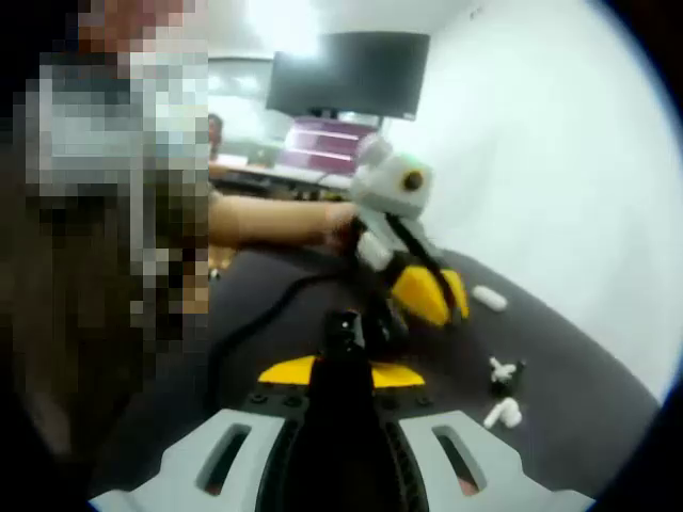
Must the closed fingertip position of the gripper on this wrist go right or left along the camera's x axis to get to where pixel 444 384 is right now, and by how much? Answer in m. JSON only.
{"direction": "right", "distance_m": 0.059}

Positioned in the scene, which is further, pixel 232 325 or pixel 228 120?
pixel 228 120

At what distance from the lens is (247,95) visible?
1.816m

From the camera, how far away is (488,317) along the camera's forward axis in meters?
0.251

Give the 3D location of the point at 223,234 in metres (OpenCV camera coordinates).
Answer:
(-0.161, -0.033, 0.277)

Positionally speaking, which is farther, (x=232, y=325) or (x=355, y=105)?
(x=355, y=105)

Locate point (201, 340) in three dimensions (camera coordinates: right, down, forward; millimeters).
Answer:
(-86, 51, 112)

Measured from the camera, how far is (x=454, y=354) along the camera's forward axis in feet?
0.524

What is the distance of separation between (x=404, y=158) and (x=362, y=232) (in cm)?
8.4

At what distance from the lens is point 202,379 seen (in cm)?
8.7

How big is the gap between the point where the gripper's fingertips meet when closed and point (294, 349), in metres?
0.042

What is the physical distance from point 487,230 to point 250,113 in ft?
7.765

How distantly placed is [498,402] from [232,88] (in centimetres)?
293.1

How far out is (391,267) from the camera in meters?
0.173

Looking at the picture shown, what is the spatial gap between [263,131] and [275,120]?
17.5 centimetres

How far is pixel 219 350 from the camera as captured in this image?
0.363 ft

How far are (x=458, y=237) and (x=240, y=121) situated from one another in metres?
2.303

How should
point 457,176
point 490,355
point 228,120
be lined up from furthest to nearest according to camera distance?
point 228,120 → point 457,176 → point 490,355

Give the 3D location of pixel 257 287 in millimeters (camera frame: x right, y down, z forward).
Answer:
(-76, 27, 193)

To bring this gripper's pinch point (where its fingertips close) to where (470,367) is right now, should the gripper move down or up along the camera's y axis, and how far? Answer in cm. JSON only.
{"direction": "down", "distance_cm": 3.3}

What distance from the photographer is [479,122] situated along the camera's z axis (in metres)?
0.702

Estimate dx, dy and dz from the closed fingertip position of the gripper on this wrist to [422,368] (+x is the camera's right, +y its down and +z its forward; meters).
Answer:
(0.045, 0.023, 0.011)

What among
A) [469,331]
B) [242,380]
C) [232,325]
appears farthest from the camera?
[469,331]

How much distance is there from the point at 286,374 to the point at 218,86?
292.7cm

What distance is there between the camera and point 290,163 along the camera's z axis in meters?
0.847

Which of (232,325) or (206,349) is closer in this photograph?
(206,349)

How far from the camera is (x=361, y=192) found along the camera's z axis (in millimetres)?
216
